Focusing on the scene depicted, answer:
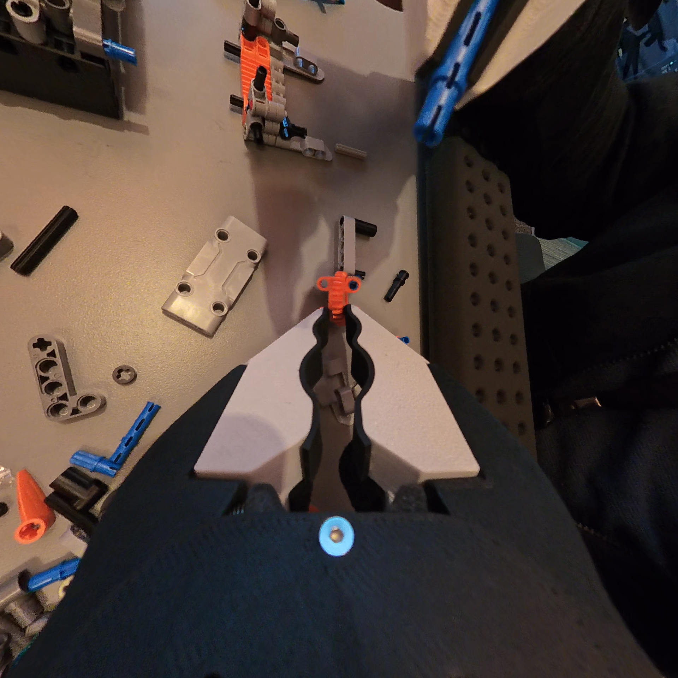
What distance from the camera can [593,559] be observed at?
202mm

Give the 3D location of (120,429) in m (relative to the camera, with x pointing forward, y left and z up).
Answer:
(0.114, 0.087, -0.036)

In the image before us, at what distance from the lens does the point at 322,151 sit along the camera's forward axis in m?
0.175

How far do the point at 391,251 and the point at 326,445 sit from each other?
0.132m

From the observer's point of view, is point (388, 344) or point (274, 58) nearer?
point (388, 344)

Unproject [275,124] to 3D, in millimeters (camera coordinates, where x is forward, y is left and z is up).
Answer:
(150, 33, 113)

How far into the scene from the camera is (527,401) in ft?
0.691

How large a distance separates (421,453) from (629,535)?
238 millimetres

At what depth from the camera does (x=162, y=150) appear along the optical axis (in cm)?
13.7

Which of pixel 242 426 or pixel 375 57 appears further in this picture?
pixel 375 57

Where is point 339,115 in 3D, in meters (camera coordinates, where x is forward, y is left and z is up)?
(0.192, 0.000, 0.151)

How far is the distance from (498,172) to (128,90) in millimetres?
251

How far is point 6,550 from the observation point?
9.5 cm

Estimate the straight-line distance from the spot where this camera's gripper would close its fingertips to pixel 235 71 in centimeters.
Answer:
14.8

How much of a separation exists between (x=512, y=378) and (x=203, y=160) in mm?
236

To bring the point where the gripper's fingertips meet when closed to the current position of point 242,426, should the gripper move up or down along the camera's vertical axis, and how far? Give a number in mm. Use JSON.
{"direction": "down", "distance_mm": 38}

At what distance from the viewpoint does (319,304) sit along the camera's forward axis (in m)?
0.164

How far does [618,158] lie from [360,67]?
0.239 m

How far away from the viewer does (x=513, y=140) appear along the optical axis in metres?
0.218

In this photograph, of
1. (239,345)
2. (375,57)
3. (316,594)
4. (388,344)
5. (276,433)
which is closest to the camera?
(316,594)

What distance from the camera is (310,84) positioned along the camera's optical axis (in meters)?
0.185

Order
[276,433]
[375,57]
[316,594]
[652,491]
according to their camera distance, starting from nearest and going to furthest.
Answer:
[316,594]
[276,433]
[652,491]
[375,57]

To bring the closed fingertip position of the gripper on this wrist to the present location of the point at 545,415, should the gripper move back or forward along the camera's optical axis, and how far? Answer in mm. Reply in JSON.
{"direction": "forward", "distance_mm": 80}

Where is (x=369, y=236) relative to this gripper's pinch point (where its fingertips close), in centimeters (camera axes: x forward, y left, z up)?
(3.6, -2.0, 5.2)

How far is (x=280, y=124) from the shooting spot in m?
0.155

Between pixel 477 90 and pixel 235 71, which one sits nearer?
pixel 477 90
